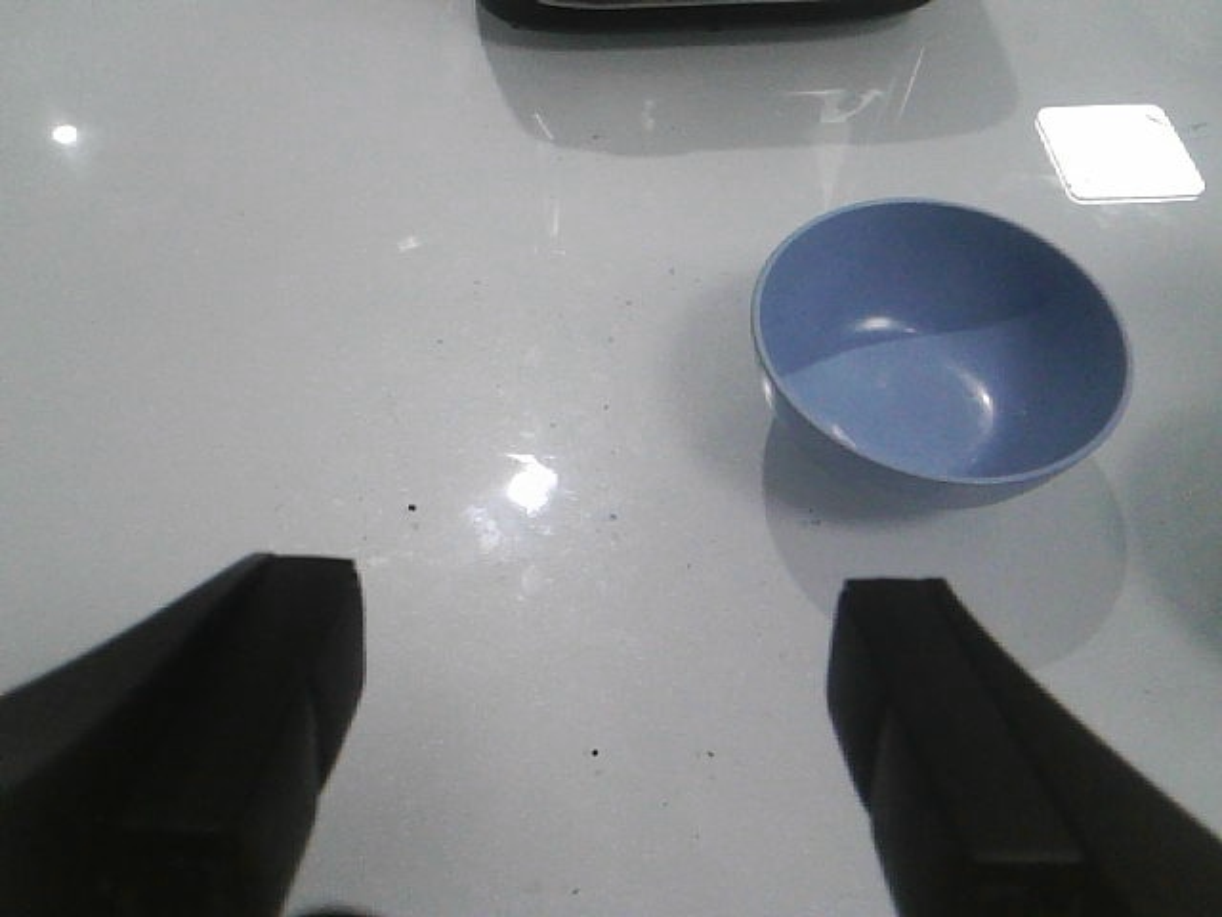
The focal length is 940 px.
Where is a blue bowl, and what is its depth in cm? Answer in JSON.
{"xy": [936, 344], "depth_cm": 40.0}
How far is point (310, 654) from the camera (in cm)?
9.6
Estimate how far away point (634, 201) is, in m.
0.46
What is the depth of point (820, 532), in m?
0.36
